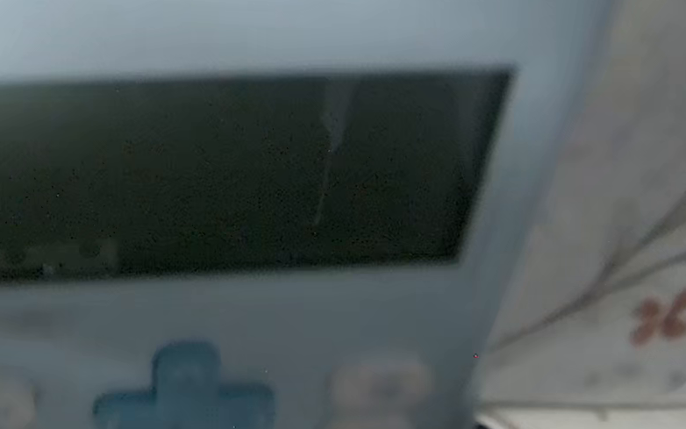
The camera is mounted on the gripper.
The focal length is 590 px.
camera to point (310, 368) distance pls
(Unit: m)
0.08 m

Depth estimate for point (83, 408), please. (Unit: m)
0.07 m

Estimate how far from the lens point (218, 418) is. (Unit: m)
0.08 m

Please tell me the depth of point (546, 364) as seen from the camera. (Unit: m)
0.12 m

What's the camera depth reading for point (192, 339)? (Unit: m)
0.07 m

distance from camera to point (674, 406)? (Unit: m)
0.13 m

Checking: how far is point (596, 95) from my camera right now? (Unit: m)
0.09 m

